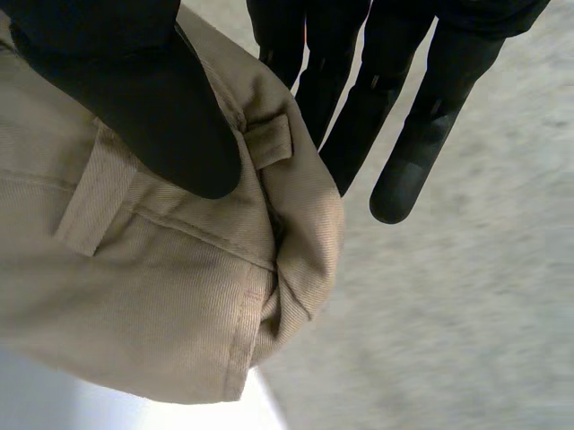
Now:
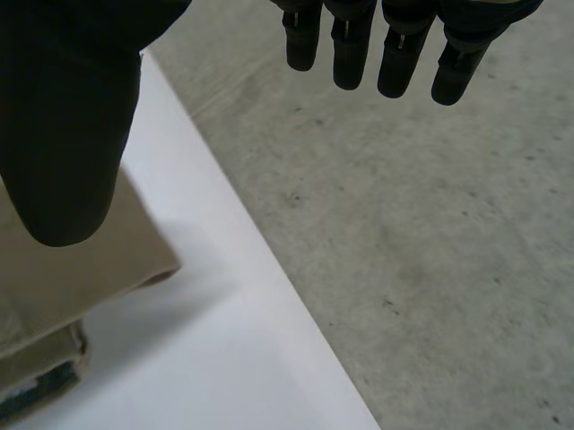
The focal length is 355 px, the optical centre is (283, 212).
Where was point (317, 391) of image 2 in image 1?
out of view
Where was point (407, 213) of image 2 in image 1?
[386, 339]
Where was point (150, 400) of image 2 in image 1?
out of view
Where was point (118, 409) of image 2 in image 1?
out of view
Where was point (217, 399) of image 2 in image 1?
out of view
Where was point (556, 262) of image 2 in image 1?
[534, 403]
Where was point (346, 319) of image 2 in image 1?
out of view
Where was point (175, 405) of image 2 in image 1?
out of view
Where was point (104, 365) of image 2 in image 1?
out of view
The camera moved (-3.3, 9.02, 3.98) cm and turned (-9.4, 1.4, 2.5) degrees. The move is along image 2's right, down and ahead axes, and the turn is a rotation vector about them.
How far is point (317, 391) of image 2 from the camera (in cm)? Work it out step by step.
Match in image 1: out of view, so can't triangulate
Depth by eye ≈ 38.0 cm
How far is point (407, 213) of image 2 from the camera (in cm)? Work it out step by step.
Match in image 1: (386, 339)
Lens distortion: small
Without the rotation = (386, 339) rotated by (9.4, -1.4, -2.5) degrees = (376, 272)
Shift in y = 272 − 213 = 59 px
Pixels from centre = 272 − 212 = 60 px
Depth = (focal length × move down − pixels from centre × move ahead) / shift = (355 × 9.02 − 60 × 3.98) / 59 = (3202.1 − 238.8) / 59 = 2963.3 / 59 = 50.2 cm
